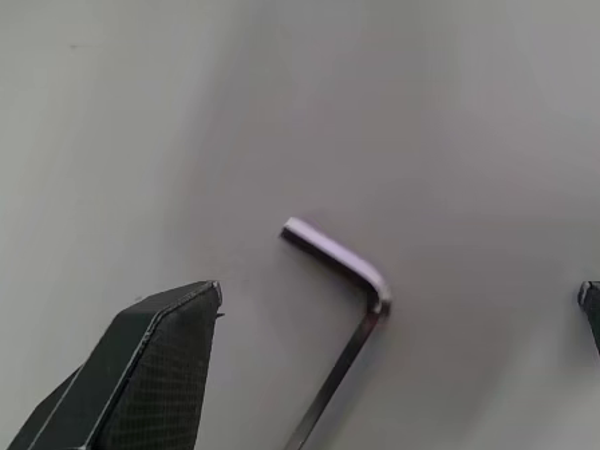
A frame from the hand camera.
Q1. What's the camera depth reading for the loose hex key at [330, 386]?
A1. 106 millimetres

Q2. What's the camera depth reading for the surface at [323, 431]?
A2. 106 millimetres

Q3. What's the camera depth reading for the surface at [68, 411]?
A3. 62 millimetres

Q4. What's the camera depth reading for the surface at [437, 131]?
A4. 107 millimetres

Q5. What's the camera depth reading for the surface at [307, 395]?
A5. 107 millimetres

